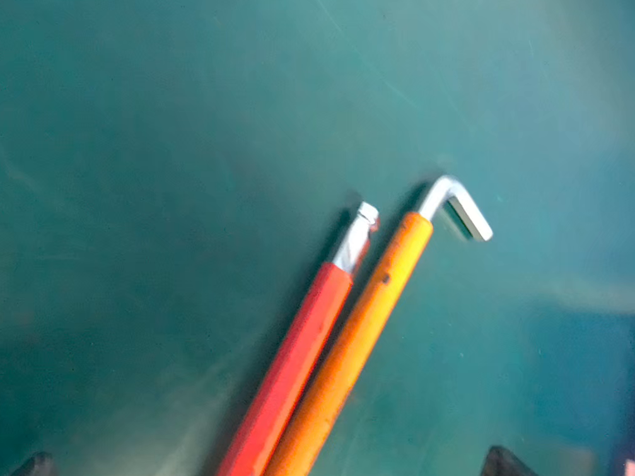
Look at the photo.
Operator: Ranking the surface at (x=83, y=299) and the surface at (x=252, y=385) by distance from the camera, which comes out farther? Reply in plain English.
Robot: The surface at (x=252, y=385) is further away.
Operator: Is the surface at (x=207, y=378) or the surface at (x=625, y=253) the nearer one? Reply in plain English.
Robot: The surface at (x=207, y=378) sits closer.
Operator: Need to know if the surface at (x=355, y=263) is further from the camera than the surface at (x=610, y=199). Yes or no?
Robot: no
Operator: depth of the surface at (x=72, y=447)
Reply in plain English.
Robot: That's 4.1 inches.
